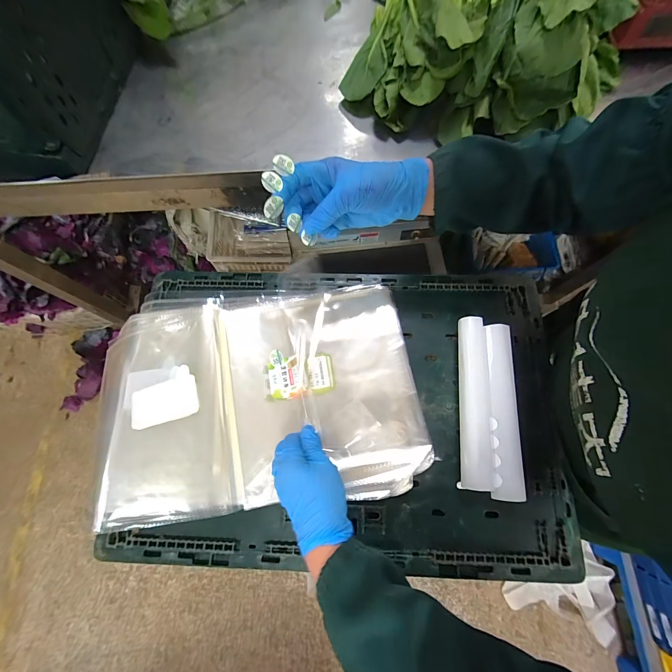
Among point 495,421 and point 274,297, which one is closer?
point 495,421

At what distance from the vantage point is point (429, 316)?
447mm

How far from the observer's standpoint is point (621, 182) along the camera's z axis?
9.96 inches

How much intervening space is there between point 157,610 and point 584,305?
4.953 feet

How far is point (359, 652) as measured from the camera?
9.03 inches

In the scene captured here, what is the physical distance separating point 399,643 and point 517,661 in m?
0.092

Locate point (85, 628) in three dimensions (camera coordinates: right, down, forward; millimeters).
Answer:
(-862, 1008, 1031)

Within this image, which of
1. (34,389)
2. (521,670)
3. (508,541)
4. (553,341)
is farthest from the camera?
(34,389)

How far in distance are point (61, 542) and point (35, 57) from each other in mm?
1460

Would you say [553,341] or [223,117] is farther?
[223,117]

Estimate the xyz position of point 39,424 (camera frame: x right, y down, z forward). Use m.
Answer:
(-1.226, 0.365, 1.238)

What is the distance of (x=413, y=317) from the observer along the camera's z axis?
44.7cm

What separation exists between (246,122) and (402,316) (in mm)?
507

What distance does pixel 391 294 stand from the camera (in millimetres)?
450

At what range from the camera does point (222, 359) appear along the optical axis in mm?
415

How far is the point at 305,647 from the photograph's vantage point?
3.194ft

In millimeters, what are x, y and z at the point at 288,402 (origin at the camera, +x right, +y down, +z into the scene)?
(-63, 89, 403)

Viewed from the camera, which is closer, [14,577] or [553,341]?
[553,341]

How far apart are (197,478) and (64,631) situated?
4.301 feet

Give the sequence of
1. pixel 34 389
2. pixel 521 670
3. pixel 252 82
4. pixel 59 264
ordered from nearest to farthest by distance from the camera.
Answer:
pixel 521 670
pixel 252 82
pixel 59 264
pixel 34 389

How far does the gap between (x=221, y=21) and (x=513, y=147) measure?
0.822 m

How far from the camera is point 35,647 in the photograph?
3.356ft

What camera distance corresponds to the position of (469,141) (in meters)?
0.324
